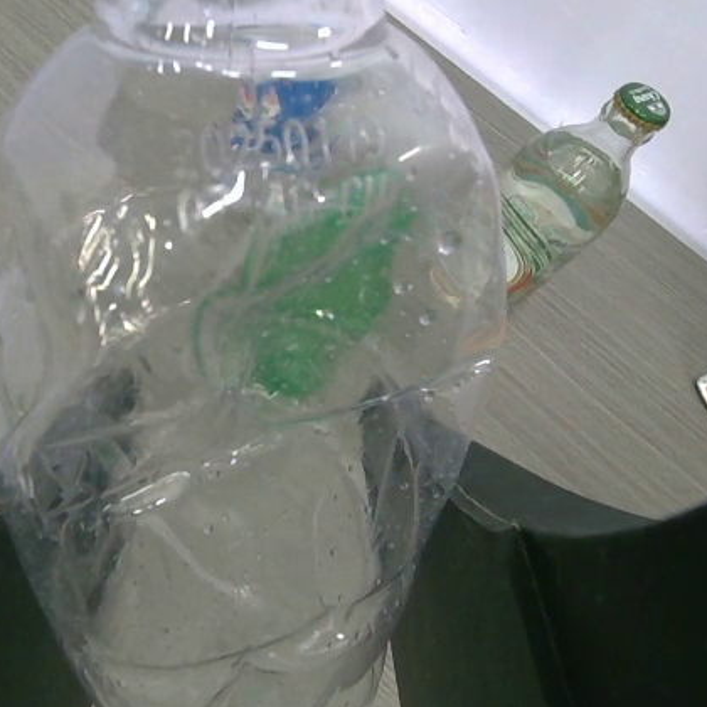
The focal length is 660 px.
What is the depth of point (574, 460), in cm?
40.1
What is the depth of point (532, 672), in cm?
6.2
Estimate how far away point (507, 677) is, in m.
0.067
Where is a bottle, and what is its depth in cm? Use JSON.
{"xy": [566, 182], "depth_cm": 34.1}
